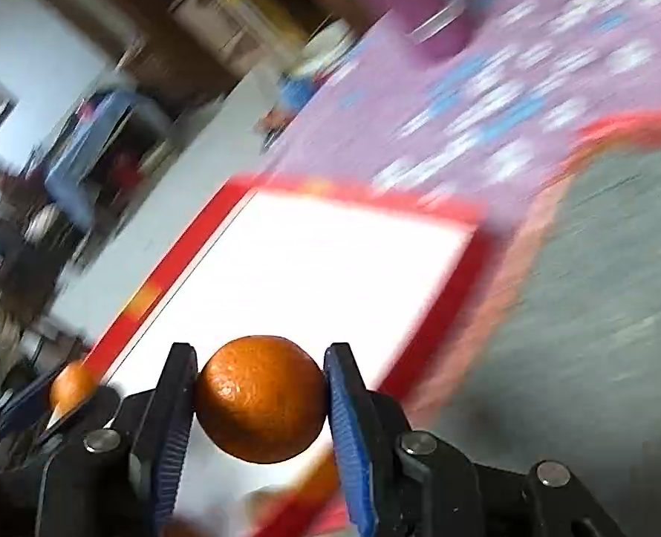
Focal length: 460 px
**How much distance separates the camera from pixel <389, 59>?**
Approx. 40.7cm

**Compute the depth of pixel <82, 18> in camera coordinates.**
Approx. 398.4cm

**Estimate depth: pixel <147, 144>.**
Approx. 362.8cm

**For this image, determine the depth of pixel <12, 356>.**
Approx. 120.6cm

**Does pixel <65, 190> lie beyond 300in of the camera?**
Nope

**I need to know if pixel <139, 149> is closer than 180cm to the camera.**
Nope

